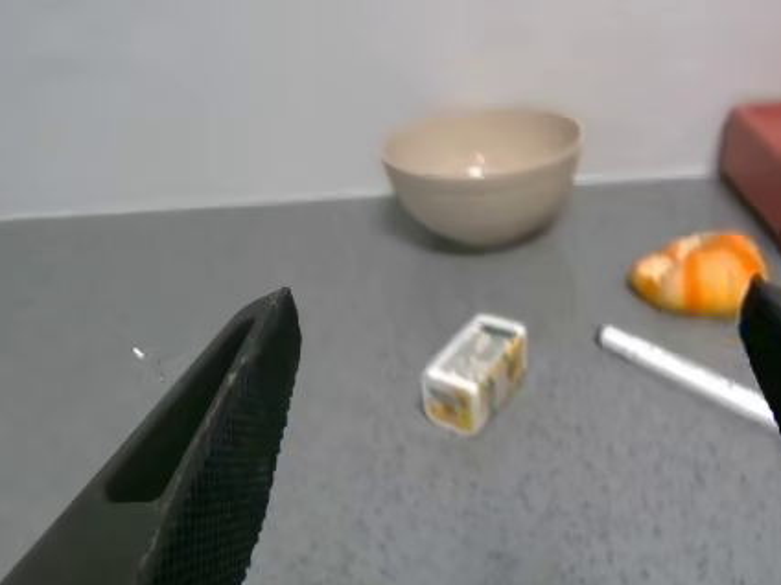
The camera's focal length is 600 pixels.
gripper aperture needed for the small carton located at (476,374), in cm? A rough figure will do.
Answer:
5
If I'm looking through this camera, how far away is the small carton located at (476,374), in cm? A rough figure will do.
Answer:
38
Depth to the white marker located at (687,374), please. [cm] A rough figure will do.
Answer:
41
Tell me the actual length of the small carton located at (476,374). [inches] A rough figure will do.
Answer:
4
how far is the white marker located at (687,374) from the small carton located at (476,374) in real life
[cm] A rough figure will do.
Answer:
15
